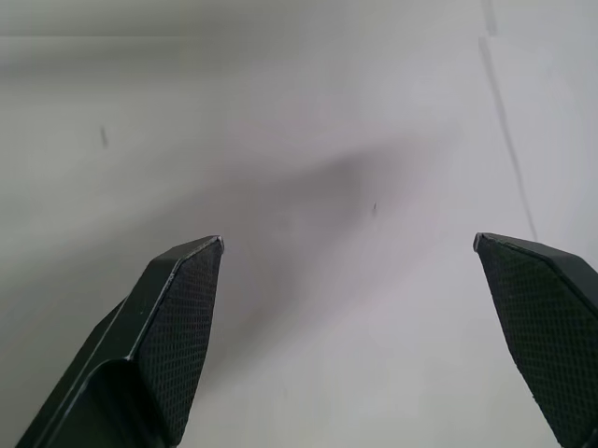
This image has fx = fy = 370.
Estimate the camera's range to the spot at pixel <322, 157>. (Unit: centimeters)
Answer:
About 16.2 centimeters
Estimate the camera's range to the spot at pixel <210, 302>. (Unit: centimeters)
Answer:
About 9.2 centimeters
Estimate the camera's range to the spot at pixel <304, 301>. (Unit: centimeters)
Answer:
About 15.2 centimeters
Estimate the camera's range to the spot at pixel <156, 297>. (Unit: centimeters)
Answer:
About 6.5 centimeters
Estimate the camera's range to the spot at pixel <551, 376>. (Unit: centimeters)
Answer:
About 7.0 centimeters
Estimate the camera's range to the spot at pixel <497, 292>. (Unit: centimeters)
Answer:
About 9.2 centimeters
